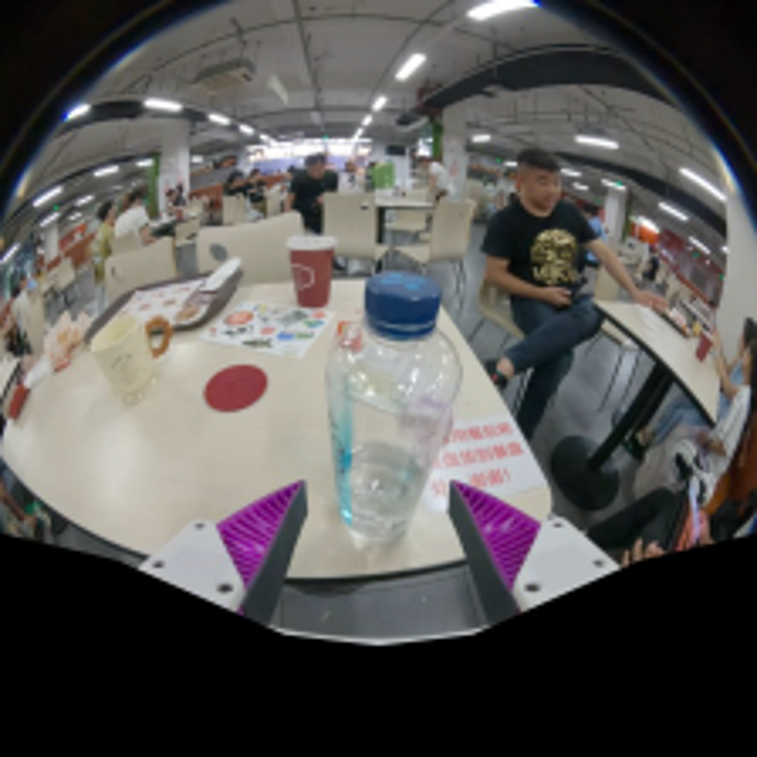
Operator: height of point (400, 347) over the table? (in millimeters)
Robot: It's 184mm up.
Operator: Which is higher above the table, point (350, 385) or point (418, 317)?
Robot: It's point (418, 317).
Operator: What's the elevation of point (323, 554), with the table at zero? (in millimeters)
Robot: It's 0mm up.
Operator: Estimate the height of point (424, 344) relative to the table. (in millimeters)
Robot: Its height is 184mm.
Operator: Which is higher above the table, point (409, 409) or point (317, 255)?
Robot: Point (409, 409) is higher.
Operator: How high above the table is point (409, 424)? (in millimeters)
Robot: It's 157mm up.
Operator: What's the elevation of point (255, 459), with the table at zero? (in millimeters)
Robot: Its height is 0mm.
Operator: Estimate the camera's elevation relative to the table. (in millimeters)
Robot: It's 248mm up.
